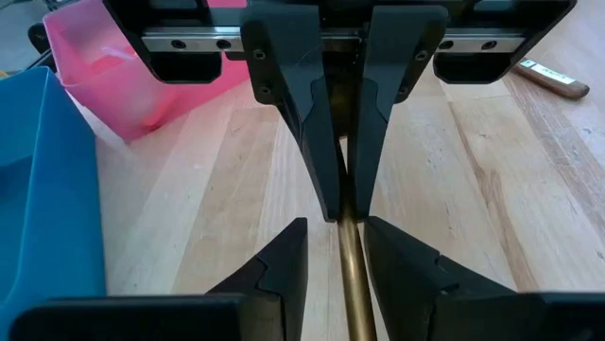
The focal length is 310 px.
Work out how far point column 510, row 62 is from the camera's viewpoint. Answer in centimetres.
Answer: 14.5 cm.
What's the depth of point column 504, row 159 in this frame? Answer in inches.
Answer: 7.7 in.
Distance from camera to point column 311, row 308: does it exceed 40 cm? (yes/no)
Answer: No.
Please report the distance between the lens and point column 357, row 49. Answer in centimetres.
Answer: 12.6 cm.
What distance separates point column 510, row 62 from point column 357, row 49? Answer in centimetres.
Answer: 7.9 cm.
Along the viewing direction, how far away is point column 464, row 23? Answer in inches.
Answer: 5.1 in.
